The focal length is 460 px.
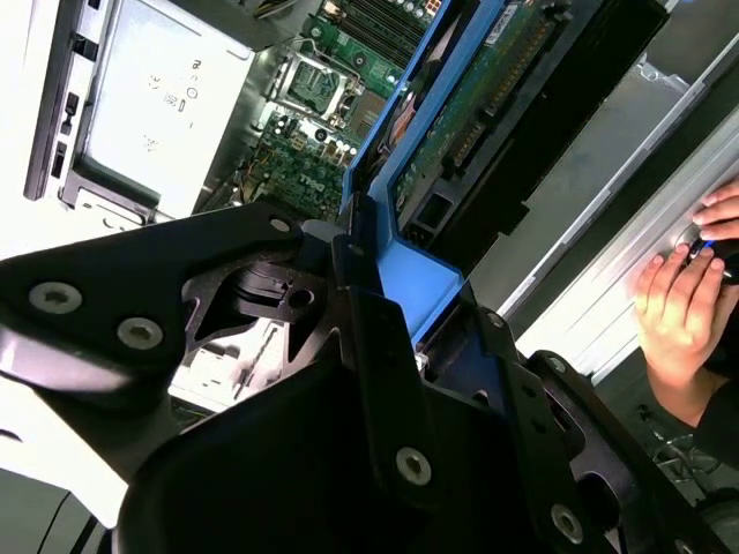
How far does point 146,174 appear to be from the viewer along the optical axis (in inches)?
12.10

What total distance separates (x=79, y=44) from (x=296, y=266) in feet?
0.81

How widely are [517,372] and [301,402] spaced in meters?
0.05

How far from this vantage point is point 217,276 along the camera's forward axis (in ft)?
0.30

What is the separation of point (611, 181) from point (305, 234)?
0.25 meters

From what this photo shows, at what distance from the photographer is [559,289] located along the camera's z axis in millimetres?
329

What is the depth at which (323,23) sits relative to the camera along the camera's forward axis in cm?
38.3

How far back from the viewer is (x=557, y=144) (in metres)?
0.12

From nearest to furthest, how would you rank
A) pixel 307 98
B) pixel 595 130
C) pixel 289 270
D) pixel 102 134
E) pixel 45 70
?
pixel 289 270, pixel 45 70, pixel 102 134, pixel 595 130, pixel 307 98

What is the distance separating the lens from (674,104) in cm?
27.3

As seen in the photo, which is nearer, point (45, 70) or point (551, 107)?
point (551, 107)

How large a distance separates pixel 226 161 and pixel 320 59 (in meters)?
0.12

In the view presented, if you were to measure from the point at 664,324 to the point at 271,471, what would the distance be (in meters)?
0.56

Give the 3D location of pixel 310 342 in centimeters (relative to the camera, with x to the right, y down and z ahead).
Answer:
(-1.3, 1.6, 10.5)

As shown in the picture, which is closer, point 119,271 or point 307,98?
point 119,271

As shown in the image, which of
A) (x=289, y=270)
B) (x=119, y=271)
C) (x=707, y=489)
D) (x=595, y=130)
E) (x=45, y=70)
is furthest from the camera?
(x=707, y=489)

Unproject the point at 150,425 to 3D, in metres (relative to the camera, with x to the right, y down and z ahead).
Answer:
(-0.033, 0.023, 0.068)

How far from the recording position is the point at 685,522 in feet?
0.29

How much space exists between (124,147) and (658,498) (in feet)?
1.07

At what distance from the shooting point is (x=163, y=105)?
28.4 cm

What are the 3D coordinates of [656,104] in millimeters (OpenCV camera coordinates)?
(194, -114, 303)

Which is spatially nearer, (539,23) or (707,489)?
(539,23)

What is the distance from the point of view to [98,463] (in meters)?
0.06
